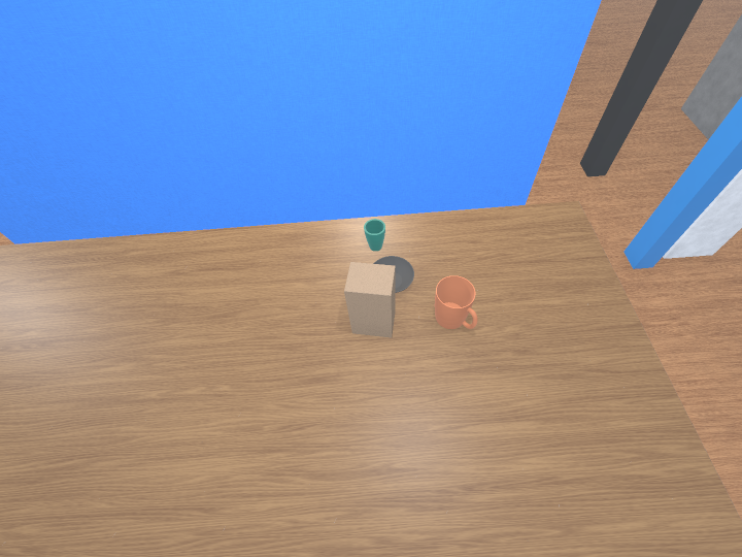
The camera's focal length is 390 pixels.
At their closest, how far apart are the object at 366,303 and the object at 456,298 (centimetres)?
about 8.6 cm

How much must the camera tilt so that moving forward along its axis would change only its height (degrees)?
about 35°

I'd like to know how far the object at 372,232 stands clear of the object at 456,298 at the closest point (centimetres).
about 20.7 cm

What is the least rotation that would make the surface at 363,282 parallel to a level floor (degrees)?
about 0°

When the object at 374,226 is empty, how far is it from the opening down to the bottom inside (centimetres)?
about 7.3 cm

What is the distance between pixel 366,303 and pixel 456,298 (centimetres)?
about 24.2 cm

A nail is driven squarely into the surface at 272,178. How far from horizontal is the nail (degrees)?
about 0°

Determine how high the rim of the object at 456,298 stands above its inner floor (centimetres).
about 9.7 cm

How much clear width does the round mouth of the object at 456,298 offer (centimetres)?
about 7.8 cm

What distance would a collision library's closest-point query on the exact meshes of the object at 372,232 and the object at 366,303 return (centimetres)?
about 16.1 cm

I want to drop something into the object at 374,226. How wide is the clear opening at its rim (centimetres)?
about 4.6 cm

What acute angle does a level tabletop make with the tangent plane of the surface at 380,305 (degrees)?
about 90°

